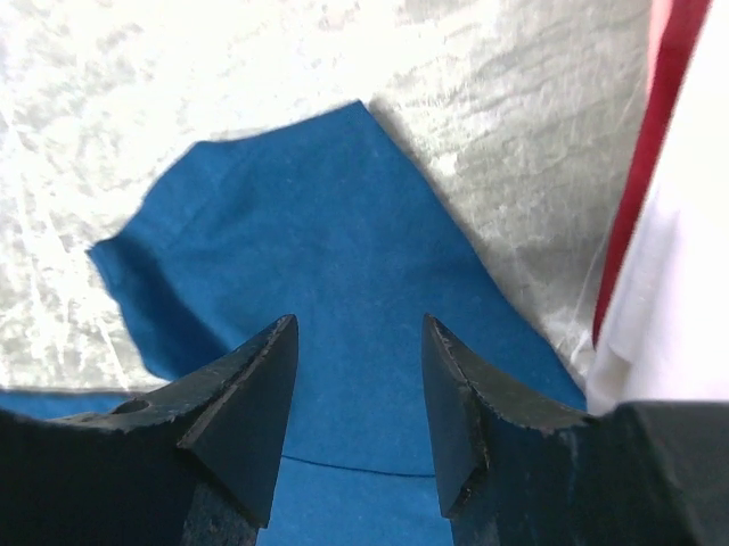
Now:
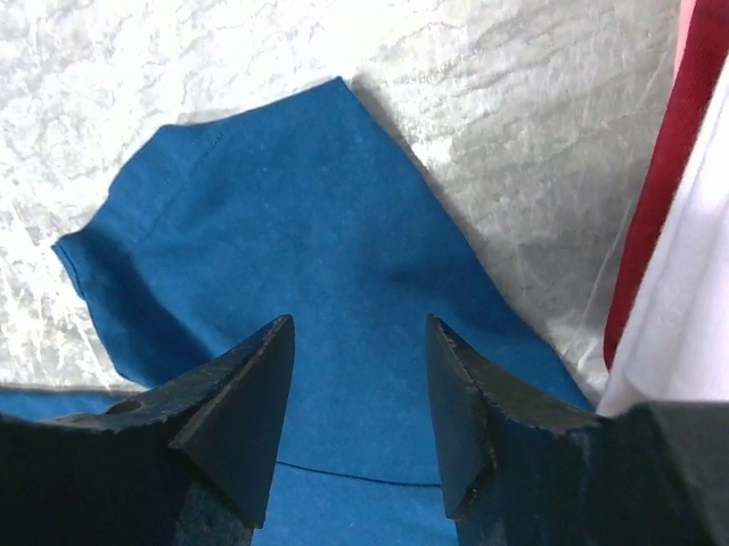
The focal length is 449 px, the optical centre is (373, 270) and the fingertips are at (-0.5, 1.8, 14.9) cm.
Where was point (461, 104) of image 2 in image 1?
[465, 124]
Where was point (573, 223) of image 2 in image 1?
[564, 228]
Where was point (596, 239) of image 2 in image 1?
[584, 242]
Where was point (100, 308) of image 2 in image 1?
[131, 308]
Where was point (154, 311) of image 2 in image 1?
[179, 311]
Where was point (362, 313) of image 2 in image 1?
[374, 312]
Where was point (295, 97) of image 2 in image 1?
[319, 117]
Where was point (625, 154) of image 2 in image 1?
[608, 168]
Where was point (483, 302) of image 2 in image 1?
[484, 301]
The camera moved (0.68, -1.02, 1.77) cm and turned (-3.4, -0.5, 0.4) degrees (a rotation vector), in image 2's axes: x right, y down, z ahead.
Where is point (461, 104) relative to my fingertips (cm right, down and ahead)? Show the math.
Match in image 1: (465, 124)
Lens distortion: small, but the shift is too small to rely on once the turn is undone
Estimated depth ≈ 14.4 cm
Right of the camera = (x - centre x) * depth / focal length = (461 - 373) * 14.4 / 449 = 2.8 cm
Down from the camera = (y - centre y) * depth / focal length = (104 - 270) * 14.4 / 449 = -5.3 cm
Offset = (right, down, depth) - fingertips = (2.8, -5.3, 14.4) - (-0.5, 1.8, 14.9) = (3.3, -7.1, -0.5) cm
Between the fingers? no
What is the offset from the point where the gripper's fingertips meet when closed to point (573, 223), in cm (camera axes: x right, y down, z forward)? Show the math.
Match in image 1: (564, 228)
Lens distortion: small
Corrected for the turn = (564, 228) rotated by (3.4, 0.5, -0.4) degrees = (570, 199)
Shift in y = 199 - 223 = -24 px
Pixels from centre = 199 - 270 = -71 px
Depth = (focal length * move down - pixels from centre * move ahead) / shift = (449 * (-1.02) - (-71) * 1.77) / (-24) = (-457.98 - (-125.67)) / (-24) = -332.31 / (-24) = 13.8 cm
Right of the camera = (x - centre x) * depth / focal length = (573 - 373) * 13.8 / 449 = 6.1 cm
Down from the camera = (y - centre y) * depth / focal length = (223 - 270) * 13.8 / 449 = -1.4 cm
Offset = (right, down, depth) - fingertips = (6.1, -1.4, 13.8) - (-0.5, 1.8, 14.9) = (6.6, -3.2, -1.1) cm
Between the fingers? no
